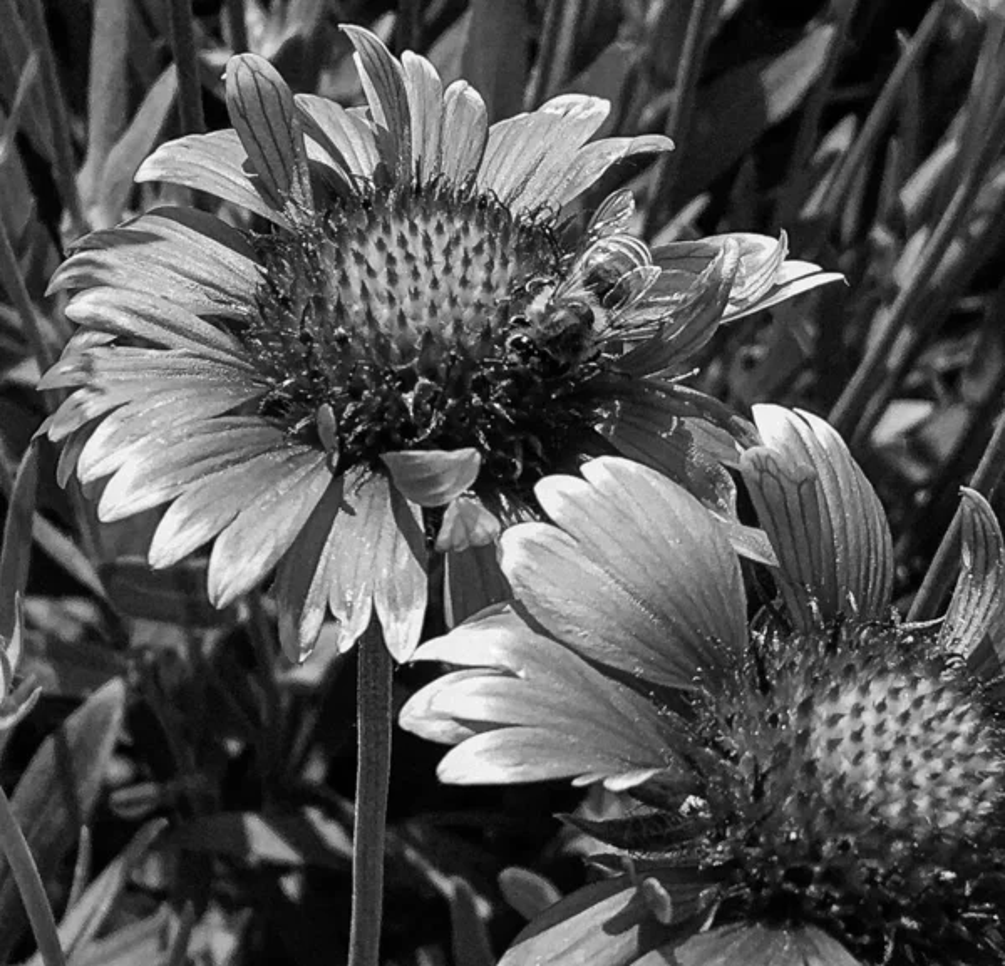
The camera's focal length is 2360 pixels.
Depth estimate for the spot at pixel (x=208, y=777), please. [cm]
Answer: approx. 26.2 cm
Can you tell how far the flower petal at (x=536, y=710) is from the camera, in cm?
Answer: approx. 16.6 cm
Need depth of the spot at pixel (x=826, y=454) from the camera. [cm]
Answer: approx. 19.1 cm
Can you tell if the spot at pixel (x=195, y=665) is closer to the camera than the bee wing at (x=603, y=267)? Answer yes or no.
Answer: no
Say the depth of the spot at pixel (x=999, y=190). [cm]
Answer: approx. 28.0 cm
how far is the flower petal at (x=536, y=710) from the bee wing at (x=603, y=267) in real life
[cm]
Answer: approx. 4.2 cm
